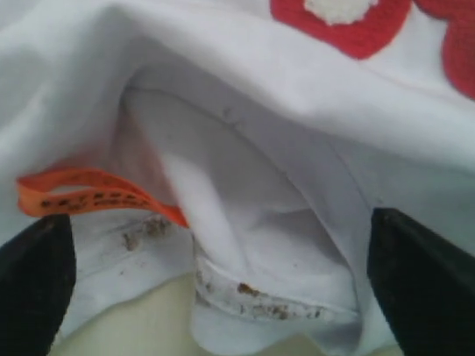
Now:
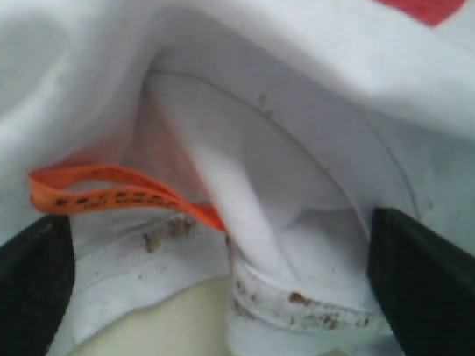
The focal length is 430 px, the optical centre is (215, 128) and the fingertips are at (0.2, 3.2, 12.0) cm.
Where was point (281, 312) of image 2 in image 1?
[231, 301]
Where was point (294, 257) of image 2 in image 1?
[251, 253]
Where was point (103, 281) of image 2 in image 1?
[88, 278]
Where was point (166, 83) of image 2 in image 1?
[141, 99]
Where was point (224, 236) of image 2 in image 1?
[190, 234]
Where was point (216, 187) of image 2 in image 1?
[181, 189]
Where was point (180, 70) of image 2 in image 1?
[154, 88]
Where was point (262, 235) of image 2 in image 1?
[220, 232]
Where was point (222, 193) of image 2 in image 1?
[186, 195]
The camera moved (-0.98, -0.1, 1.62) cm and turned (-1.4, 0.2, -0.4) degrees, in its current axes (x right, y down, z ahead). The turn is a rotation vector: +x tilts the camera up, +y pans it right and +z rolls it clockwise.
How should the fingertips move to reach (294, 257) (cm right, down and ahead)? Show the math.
Same point in image 1: (251, 253)
Lens distortion: small
With the camera's turn undone = (251, 253) rotated by (1.4, -0.2, 0.4) degrees = (248, 242)
Shift in x = 248 - 294 = -46 px
Pixels from centre = 248 - 215 = 33 px
Depth = (focal length * move right - pixels from centre * move ahead) / shift = (430 * (-0.98) - 33 * 1.62) / (-46) = (-421.4 - 53.46) / (-46) = -474.86 / (-46) = 10.3 cm
Right of the camera = (x - centre x) * depth / focal length = (294 - 215) * 10.3 / 430 = 1.9 cm
Down from the camera = (y - centre y) * depth / focal length = (257 - 128) * 10.3 / 430 = 3.1 cm
From the fingertips = (right, down, depth) - fingertips = (1.9, 3.1, 10.3) - (0.2, 3.2, 12.0) = (1.7, -0.1, -1.7) cm
Between the fingers? yes
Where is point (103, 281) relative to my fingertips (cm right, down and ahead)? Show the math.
Same point in image 1: (88, 278)
Lens distortion: small
With the camera's turn undone = (88, 278) rotated by (1.4, -0.2, 0.4) degrees = (86, 266)
Shift in x = 86 - 103 = -17 px
Pixels from centre = 86 - 215 = -129 px
Depth = (focal length * move right - pixels from centre * move ahead) / shift = (430 * (-0.98) - (-129) * 1.62) / (-17) = (-421.4 - (-208.98)) / (-17) = -212.42 / (-17) = 12.5 cm
Right of the camera = (x - centre x) * depth / focal length = (103 - 215) * 12.5 / 430 = -3.3 cm
Down from the camera = (y - centre y) * depth / focal length = (281 - 128) * 12.5 / 430 = 4.4 cm
From the fingertips = (right, down, depth) - fingertips = (-3.3, 4.4, 12.5) - (0.2, 3.2, 12.0) = (-3.5, 1.2, 0.5) cm
Between the fingers? maybe
